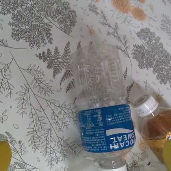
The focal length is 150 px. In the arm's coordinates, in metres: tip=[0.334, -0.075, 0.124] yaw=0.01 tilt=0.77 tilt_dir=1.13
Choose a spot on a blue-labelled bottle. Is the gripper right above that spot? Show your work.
Blue-labelled bottle: at (104, 127)
Spot straight below the gripper: (52, 137)
Offset right in the image ≈ 0.041 m
Offset up in the image ≈ 0.013 m
Image right, in the arm's axes = (cos(yaw), sin(yaw)) = (cos(0.01), sin(0.01)) = (1.000, 0.010)
Image up, in the arm's axes = (-sin(yaw), cos(yaw)) = (-0.010, 1.000)
Move = offset right × image right + offset up × image up = 0.041 × (1.000, 0.010) + 0.013 × (-0.010, 1.000) = (0.041, 0.013) m
Goal = tip + move = (0.334, -0.075) + (0.041, 0.013) = (0.375, -0.062) m
Distance to move = √(0.041² + 0.013²) = 0.043 m
Lined up (within 0.02 m)? 0.043 ≥ 0.02, so no
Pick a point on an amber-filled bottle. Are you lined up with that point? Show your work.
Amber-filled bottle: at (161, 129)
Spot straight below the gripper: (52, 137)
Offset right in the image ≈ 0.130 m
Offset up in the image ≈ 0.009 m
Image right, in the arm's axes = (cos(yaw), sin(yaw)) = (cos(0.01), sin(0.01)) = (1.000, 0.010)
Image up, in the arm's axes = (-sin(yaw), cos(yaw)) = (-0.010, 1.000)
Move = offset right × image right + offset up × image up = 0.130 × (1.000, 0.010) + 0.009 × (-0.010, 1.000) = (0.130, 0.010) m
Goal = tip + move = (0.334, -0.075) + (0.130, 0.010) = (0.464, -0.065) m
Distance to move = √(0.130² + 0.010²) = 0.130 m
Lined up (within 0.02 m)? 0.130 ≥ 0.02, so no
